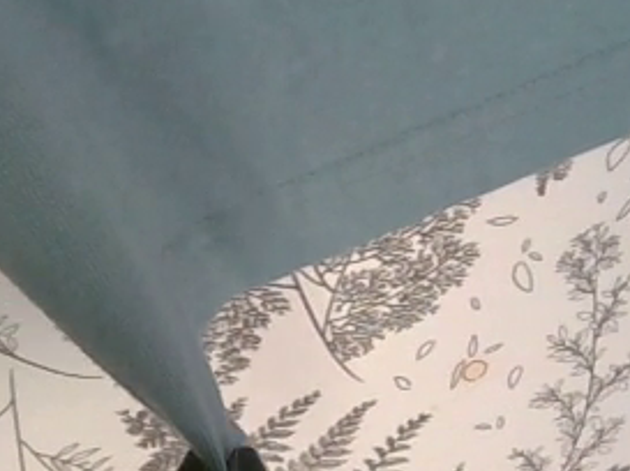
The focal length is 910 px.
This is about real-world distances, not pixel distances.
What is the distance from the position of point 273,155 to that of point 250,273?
0.03 meters

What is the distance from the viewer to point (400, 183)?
0.22m

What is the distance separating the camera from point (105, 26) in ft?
0.58

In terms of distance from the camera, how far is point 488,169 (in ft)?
0.73

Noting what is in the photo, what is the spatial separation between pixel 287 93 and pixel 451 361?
0.10m

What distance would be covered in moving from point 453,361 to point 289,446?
5.2cm

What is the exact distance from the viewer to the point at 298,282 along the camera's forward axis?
225 mm

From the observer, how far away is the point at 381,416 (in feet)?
0.85

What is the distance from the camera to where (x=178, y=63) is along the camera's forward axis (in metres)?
0.19

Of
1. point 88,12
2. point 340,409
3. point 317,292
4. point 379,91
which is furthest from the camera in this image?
point 340,409

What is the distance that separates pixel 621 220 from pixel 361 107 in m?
0.08

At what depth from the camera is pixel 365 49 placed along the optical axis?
0.20 m

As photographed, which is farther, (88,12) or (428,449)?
(428,449)

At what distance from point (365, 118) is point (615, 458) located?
0.533ft

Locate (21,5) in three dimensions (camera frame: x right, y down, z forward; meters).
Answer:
(-0.055, -0.043, 0.170)

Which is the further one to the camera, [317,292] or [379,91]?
[317,292]

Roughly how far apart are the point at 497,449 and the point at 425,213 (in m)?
0.10

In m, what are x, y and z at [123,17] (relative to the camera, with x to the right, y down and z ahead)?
(-0.037, -0.042, 0.179)

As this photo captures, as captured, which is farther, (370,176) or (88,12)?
(370,176)

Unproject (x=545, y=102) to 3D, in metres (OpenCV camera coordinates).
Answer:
(0.052, -0.029, 0.216)

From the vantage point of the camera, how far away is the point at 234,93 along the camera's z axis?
7.61 inches

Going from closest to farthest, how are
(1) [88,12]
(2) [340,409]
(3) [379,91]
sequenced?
(1) [88,12] → (3) [379,91] → (2) [340,409]

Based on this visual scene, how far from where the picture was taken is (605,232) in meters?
0.24
